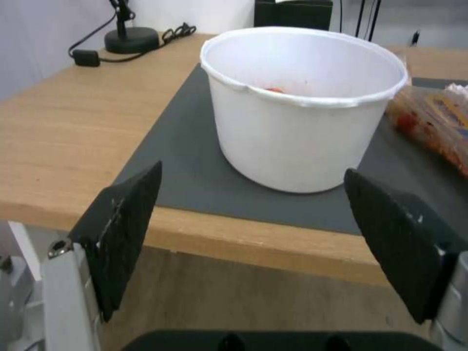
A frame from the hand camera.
Prompt: What depth would a depth sensor at the camera report for the white bowl at [302, 104]? Use a full sentence.
Response: Relative to the camera, the white bowl at [302, 104] sits at a depth of 7.5 inches.

Prompt: Does the white bowl at [302, 104] surpass 10 inches in width? Write 1 for yes and 0 for no.
Response: 0

